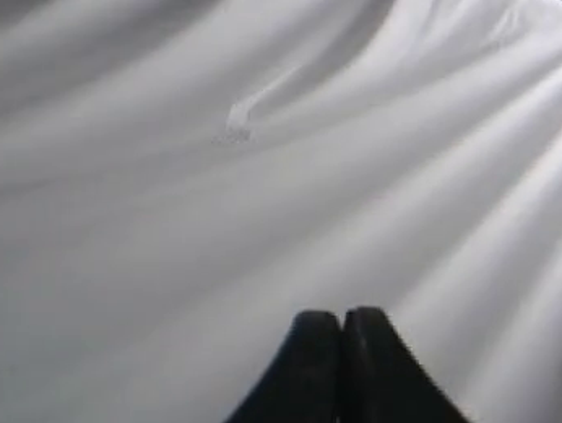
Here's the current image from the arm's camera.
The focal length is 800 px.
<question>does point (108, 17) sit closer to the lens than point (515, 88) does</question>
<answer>yes</answer>
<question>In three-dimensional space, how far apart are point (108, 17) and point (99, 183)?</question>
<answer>172mm</answer>
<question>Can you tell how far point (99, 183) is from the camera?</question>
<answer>861mm</answer>
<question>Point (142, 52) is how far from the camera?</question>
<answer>840mm</answer>
